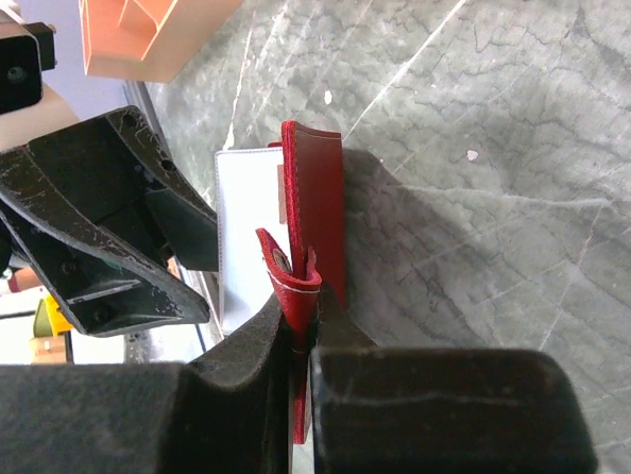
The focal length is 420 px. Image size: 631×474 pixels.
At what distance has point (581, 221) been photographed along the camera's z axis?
0.11 meters

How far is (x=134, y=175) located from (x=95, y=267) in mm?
56

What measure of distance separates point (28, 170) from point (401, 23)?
0.18m

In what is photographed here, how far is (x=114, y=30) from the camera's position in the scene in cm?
40.4

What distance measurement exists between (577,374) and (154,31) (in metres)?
0.45

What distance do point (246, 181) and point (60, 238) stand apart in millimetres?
89

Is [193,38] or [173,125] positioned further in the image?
[173,125]

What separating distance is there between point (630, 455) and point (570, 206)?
6.8cm

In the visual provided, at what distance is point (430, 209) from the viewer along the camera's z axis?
16.2cm

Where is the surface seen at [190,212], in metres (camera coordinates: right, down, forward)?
(-0.067, -0.014, 0.227)

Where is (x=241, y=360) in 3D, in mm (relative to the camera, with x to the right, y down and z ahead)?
(-14, 23, 79)

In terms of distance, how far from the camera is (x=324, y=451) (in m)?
0.03

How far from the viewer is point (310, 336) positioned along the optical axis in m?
0.10

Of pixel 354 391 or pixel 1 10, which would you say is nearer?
pixel 354 391

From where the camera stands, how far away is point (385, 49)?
177mm

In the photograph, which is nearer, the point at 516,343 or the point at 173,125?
the point at 516,343

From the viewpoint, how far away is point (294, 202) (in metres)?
0.12

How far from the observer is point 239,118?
12.66 inches

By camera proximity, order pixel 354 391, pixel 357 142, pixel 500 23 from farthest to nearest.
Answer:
1. pixel 357 142
2. pixel 500 23
3. pixel 354 391

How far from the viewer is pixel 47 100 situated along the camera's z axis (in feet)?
0.75

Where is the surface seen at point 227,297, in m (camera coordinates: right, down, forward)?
(-0.046, 0.031, 0.220)

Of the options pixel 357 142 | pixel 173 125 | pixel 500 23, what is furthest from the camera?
pixel 173 125

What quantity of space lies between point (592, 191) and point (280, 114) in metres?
0.19
